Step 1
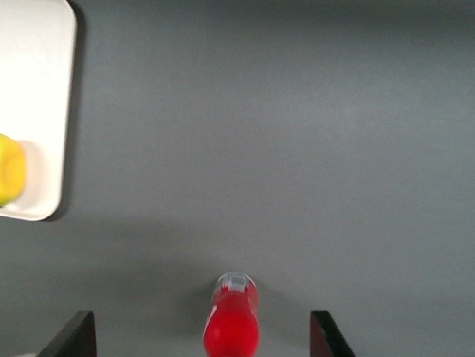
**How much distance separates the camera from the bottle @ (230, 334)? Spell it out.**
Thirty centimetres

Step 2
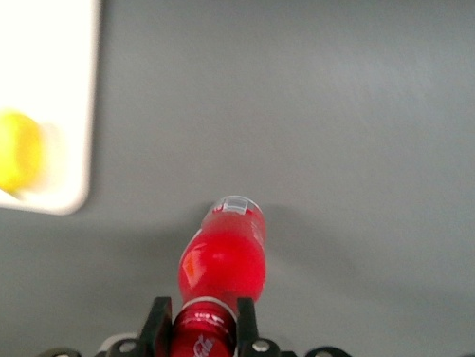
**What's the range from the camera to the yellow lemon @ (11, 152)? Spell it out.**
Thirty-three centimetres

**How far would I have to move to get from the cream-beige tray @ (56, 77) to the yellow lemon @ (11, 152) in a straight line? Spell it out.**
Nine centimetres

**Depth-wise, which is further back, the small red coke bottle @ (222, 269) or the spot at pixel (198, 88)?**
The spot at pixel (198, 88)

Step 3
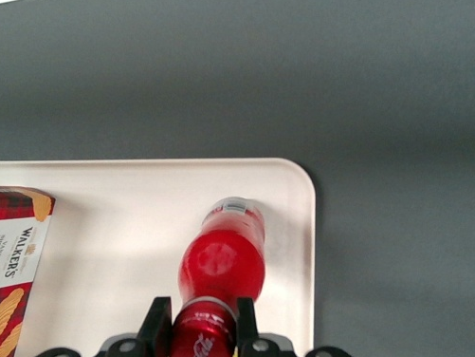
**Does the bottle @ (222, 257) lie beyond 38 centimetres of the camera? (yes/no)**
No

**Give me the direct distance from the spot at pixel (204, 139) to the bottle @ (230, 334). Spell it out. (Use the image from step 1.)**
Twenty-two centimetres

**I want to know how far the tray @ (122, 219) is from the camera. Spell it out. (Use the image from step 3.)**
Thirty-six centimetres

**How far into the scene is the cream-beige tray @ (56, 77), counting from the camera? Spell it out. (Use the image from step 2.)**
Thirty-seven centimetres

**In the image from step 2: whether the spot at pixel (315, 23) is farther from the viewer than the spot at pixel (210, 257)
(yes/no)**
Yes

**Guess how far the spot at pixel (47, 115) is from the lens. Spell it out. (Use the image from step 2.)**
Thirty-seven centimetres

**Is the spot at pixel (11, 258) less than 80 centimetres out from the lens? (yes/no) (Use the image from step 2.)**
Yes

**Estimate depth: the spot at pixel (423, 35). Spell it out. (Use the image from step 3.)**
Thirty-two centimetres

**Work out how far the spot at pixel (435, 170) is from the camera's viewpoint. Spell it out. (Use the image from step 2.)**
Thirty-six centimetres

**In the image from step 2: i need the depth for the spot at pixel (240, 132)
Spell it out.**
Thirty-seven centimetres

